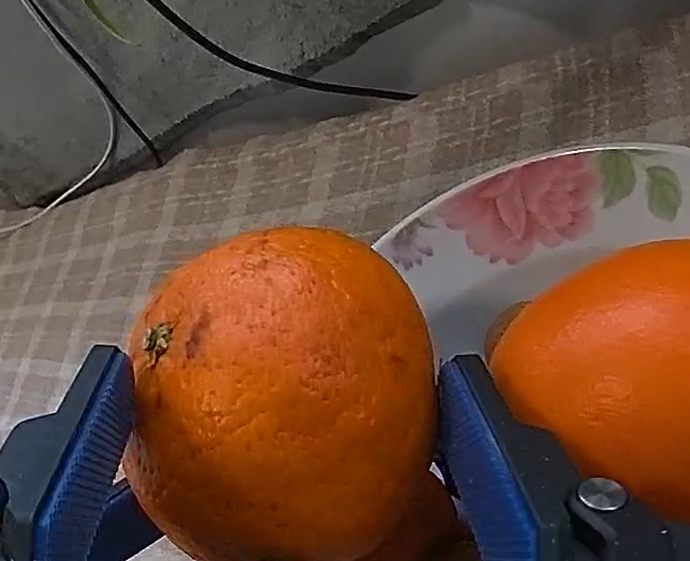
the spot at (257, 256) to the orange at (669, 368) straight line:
3 inches
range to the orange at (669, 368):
4 inches
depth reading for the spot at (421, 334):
5 inches
